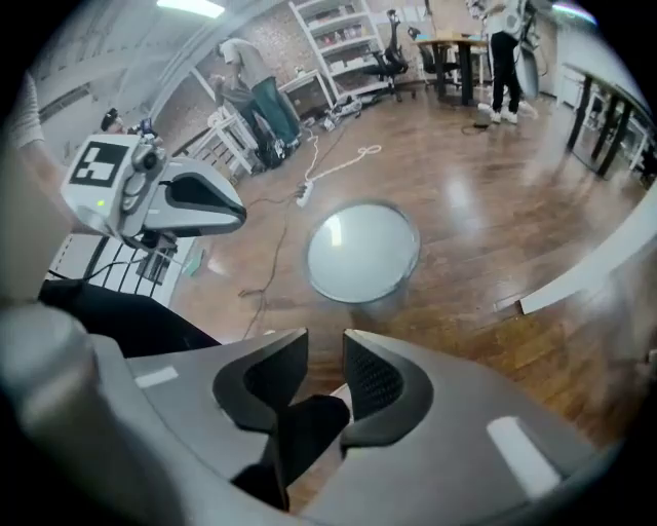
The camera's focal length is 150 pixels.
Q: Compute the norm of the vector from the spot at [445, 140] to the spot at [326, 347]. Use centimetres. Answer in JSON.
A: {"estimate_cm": 132.3}
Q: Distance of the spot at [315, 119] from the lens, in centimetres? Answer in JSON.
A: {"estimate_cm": 192.5}
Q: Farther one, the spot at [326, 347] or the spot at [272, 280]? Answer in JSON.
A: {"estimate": "spot at [272, 280]"}
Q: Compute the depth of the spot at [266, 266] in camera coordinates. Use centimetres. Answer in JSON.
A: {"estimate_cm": 76.9}
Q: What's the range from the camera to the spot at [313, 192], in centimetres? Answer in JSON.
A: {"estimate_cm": 91.0}
